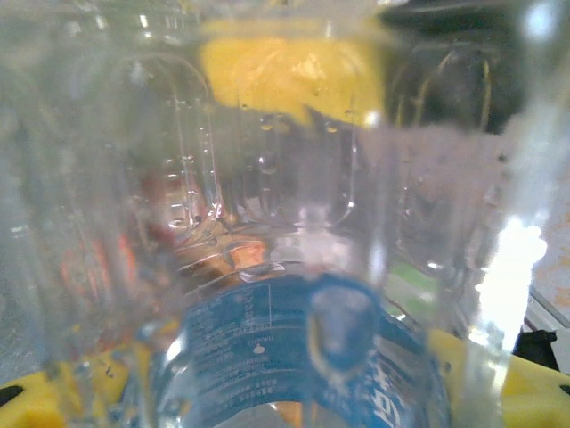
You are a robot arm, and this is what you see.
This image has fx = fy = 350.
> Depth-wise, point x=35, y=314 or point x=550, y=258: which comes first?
Point x=35, y=314.
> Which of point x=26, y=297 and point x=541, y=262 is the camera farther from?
Point x=541, y=262.
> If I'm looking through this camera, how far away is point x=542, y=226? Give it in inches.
24.8 inches.
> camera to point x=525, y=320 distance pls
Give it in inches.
25.9 inches.
